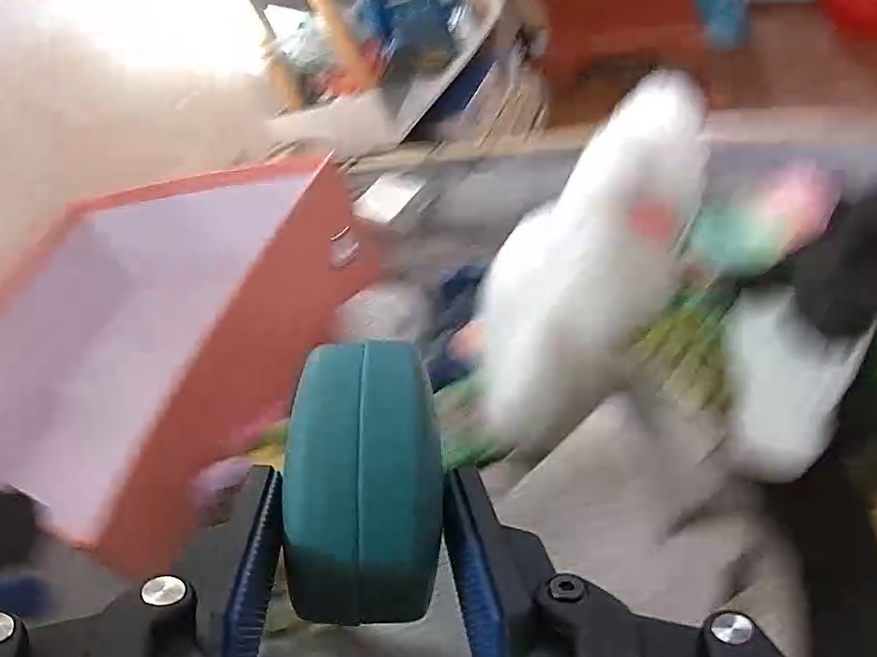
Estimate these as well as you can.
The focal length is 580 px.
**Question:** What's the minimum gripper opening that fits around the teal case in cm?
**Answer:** Roughly 2.8 cm.

